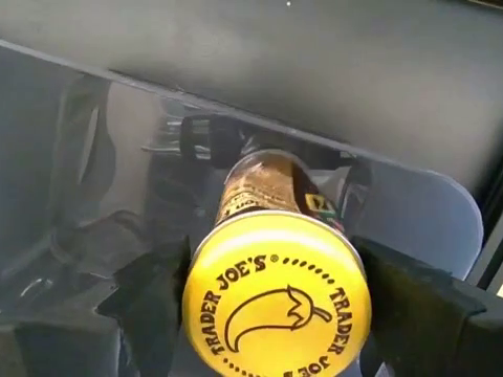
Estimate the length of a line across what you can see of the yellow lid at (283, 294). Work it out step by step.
Real size ≈ 4.5 cm
Edges: (184, 294), (368, 294)
Size in pixels = 368 - 184 = 184 px
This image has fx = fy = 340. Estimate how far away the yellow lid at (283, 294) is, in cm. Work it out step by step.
Distance = focal length * real size / size in pixels = 340 * 4.5 / 184 = 8.3 cm
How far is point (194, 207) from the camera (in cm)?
20.5
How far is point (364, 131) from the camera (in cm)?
18.7
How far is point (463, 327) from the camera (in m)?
0.060
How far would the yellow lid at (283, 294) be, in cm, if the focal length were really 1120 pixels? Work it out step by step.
Distance = focal length * real size / size in pixels = 1120 * 4.5 / 184 = 27.4 cm
